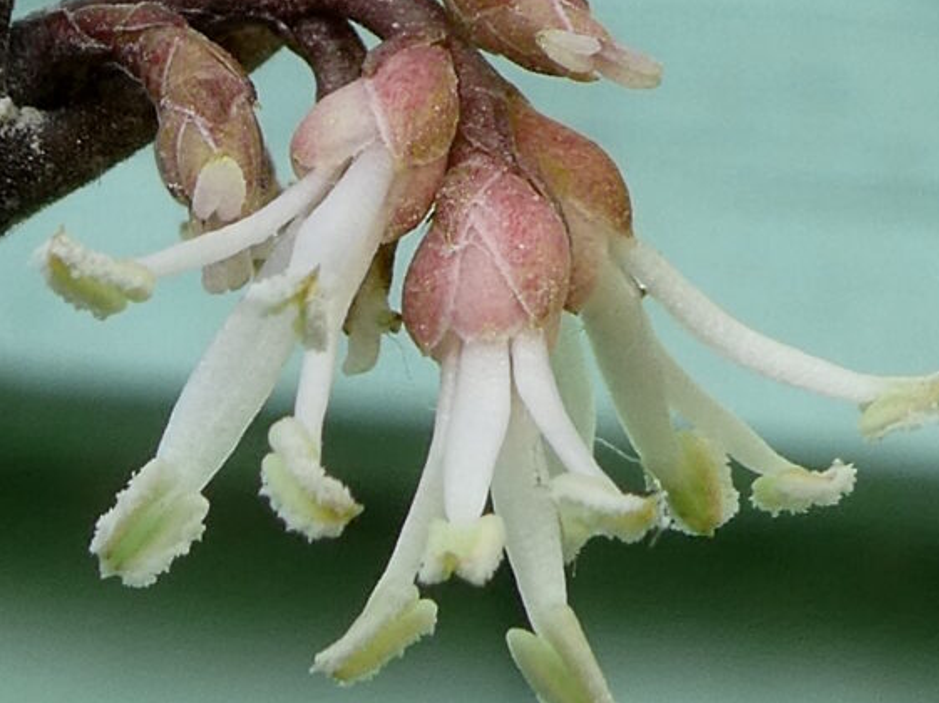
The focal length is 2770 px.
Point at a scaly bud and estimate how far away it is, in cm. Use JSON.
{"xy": [534, 15], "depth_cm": 6.5}
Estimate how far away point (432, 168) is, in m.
0.065
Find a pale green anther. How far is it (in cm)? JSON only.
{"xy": [303, 484], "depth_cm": 6.4}
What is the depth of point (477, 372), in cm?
6.5
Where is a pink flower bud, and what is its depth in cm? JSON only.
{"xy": [573, 189], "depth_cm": 6.6}
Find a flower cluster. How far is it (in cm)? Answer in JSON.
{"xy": [457, 303], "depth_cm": 6.4}
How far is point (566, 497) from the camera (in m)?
0.064
